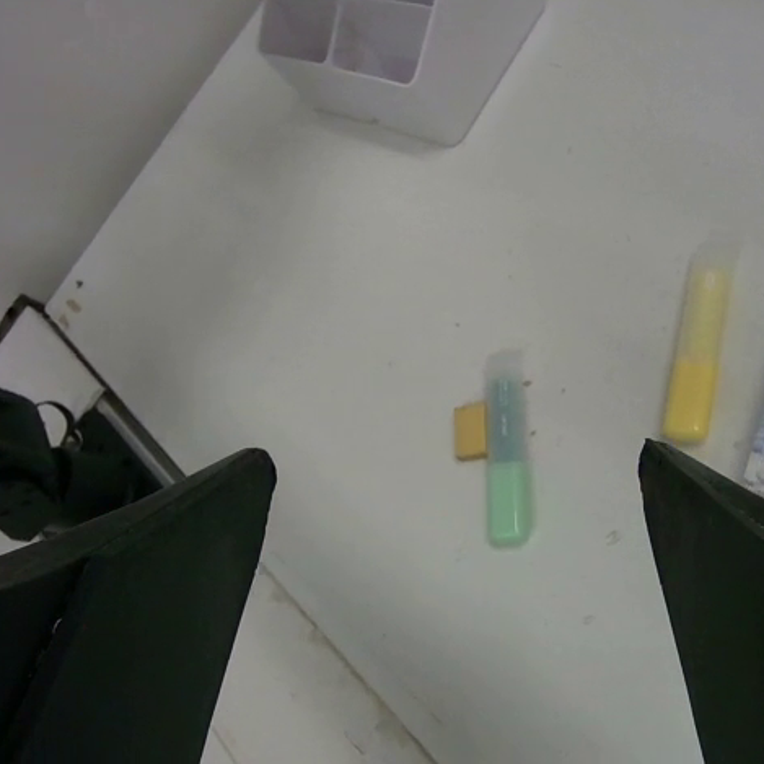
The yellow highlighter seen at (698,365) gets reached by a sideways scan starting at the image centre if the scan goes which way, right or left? right
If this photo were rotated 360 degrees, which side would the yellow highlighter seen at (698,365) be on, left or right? right
